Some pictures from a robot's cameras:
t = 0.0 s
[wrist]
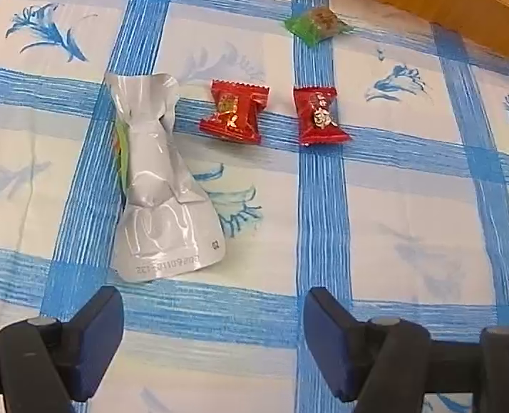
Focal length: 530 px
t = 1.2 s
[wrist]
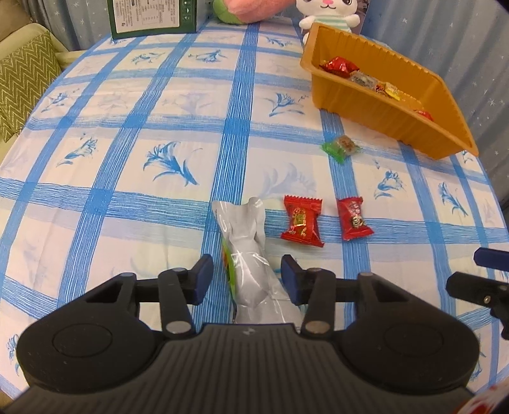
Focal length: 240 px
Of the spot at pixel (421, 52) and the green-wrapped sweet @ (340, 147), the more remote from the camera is the spot at pixel (421, 52).
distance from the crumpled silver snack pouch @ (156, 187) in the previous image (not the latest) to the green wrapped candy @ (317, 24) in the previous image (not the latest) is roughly 17 cm
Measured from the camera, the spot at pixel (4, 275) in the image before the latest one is 23 cm away.
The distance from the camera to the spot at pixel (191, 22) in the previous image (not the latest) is 34 cm.
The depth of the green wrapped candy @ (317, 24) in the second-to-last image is 34 cm.
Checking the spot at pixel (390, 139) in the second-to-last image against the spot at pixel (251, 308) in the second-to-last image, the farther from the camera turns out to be the spot at pixel (390, 139) in the second-to-last image.
